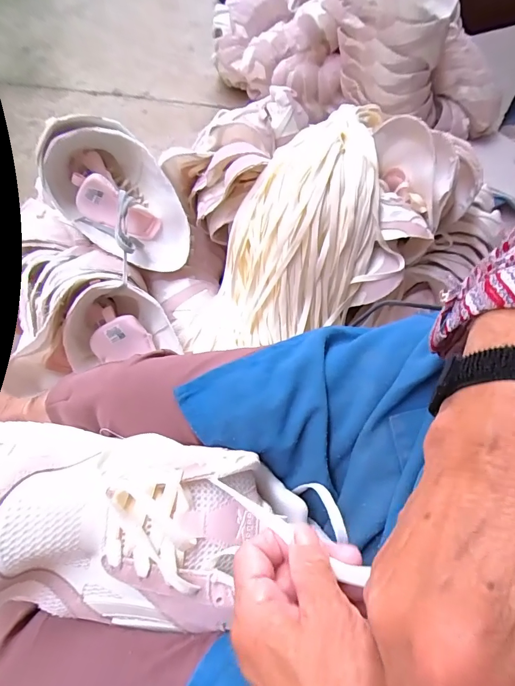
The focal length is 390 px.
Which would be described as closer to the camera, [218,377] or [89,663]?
[89,663]

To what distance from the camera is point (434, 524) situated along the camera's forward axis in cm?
15.0

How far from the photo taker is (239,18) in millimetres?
1077

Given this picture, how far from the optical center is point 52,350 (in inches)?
21.64

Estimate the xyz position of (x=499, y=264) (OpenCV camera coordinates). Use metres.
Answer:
(0.141, -0.046, 0.225)

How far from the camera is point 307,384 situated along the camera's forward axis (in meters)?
0.304

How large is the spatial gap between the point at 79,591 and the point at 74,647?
0.029 m

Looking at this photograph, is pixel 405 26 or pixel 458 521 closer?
pixel 458 521

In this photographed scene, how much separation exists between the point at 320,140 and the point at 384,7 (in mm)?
524

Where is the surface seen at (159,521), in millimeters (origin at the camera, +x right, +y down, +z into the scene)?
(-58, 105, 227)

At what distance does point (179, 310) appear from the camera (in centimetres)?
64.1

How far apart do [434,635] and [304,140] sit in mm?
553

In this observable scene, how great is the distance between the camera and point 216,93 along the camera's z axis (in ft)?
3.937

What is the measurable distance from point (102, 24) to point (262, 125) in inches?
37.11

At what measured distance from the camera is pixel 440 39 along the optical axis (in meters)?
0.822

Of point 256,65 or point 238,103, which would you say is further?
point 238,103

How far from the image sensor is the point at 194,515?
24.9 centimetres

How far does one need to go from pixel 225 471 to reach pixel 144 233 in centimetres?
48.7

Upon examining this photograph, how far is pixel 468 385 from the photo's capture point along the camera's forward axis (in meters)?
0.185

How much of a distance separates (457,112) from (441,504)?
106.4 cm

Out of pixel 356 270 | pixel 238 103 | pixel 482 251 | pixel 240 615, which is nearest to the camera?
pixel 240 615

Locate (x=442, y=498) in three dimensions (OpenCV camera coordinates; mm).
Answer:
(75, 63, 156)

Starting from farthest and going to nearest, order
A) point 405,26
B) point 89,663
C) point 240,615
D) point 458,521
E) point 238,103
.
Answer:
point 238,103 > point 405,26 > point 89,663 > point 240,615 > point 458,521
